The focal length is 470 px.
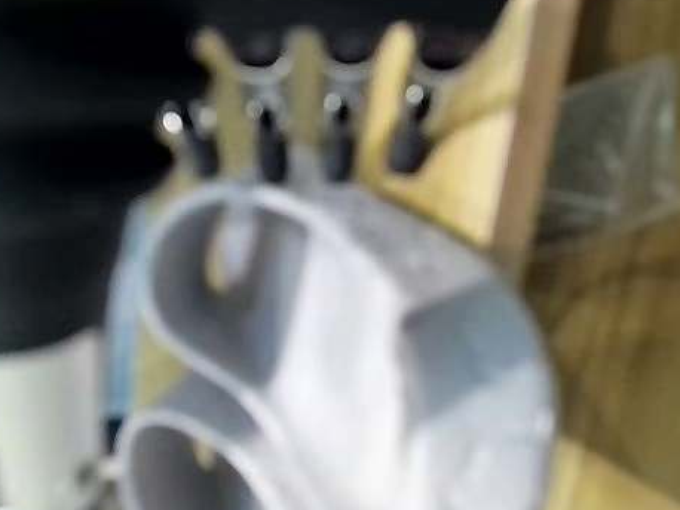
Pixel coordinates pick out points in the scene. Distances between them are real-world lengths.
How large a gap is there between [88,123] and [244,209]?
0.391ft

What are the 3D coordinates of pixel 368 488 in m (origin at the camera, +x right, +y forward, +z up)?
(0.010, 0.158, -0.079)

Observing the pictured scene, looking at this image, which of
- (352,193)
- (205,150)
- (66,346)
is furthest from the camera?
(352,193)

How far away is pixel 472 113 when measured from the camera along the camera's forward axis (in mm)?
155

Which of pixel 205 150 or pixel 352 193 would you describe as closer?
pixel 205 150

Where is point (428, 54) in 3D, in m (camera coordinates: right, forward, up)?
(0.017, 0.092, 0.039)

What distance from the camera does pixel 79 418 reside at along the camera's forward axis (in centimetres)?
9.5

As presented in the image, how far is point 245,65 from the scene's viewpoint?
102 millimetres

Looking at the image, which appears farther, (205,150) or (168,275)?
(168,275)

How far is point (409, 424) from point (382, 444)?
1.8 centimetres

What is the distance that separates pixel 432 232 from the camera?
0.513ft

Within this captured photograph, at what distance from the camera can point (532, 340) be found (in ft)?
0.47

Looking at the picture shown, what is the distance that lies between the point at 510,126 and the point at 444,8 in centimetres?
8.8

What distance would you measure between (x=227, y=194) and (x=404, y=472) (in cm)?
11.1

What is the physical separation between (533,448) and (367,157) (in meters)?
0.12

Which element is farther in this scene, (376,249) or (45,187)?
(376,249)

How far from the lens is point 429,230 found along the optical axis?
0.516 ft

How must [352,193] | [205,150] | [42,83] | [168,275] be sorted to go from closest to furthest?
[42,83] < [205,150] < [352,193] < [168,275]

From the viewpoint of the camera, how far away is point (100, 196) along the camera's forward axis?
6.7cm

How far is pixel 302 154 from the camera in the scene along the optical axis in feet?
0.55

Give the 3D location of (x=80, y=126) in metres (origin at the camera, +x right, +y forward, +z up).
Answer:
(-0.035, 0.061, 0.017)

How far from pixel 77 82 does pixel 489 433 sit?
0.445 ft

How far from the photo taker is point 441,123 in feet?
0.54
